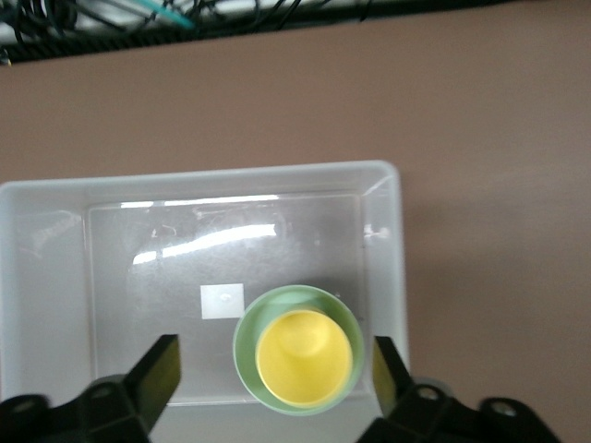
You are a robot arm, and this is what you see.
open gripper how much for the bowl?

about 4.7 in

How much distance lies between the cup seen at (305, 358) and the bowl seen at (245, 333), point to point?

about 2.3 in

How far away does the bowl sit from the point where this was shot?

about 12.8 in

